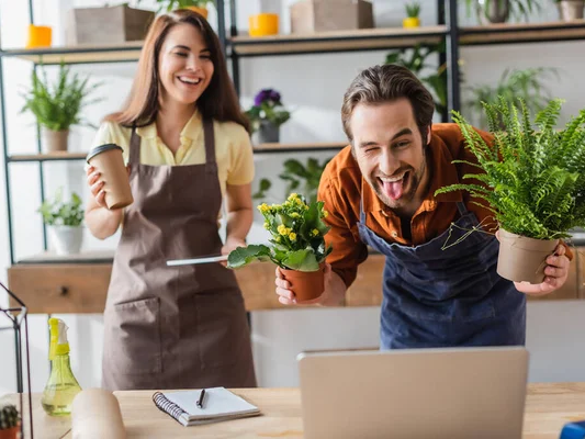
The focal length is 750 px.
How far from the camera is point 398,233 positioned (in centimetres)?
200

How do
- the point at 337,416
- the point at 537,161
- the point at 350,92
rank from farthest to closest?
the point at 350,92 > the point at 537,161 > the point at 337,416

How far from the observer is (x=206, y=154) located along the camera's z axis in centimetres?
243

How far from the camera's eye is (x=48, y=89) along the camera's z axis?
146 inches

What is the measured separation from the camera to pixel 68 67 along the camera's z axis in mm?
3731

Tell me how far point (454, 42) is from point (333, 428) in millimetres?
2419

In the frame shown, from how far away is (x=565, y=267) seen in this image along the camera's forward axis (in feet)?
5.01

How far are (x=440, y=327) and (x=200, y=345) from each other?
0.76 meters

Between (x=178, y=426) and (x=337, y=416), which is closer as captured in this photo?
(x=337, y=416)

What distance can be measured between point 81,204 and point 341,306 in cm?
143

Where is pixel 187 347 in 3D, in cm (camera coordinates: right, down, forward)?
(-33, 40, 237)

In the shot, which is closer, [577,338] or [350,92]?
[350,92]

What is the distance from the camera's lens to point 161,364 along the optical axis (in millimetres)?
2359

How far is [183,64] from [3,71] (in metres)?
1.84

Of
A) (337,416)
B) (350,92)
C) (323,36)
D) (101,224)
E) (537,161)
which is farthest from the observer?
(323,36)

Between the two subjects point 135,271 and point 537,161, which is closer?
point 537,161

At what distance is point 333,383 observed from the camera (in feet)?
3.68

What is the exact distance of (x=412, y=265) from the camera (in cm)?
207

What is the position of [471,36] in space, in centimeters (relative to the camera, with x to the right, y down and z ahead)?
(79, -81, 334)

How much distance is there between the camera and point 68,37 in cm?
341

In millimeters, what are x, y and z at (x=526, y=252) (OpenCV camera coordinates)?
(466, 67, 1498)

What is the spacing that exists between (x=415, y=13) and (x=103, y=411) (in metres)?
2.55

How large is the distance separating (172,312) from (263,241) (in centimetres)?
140
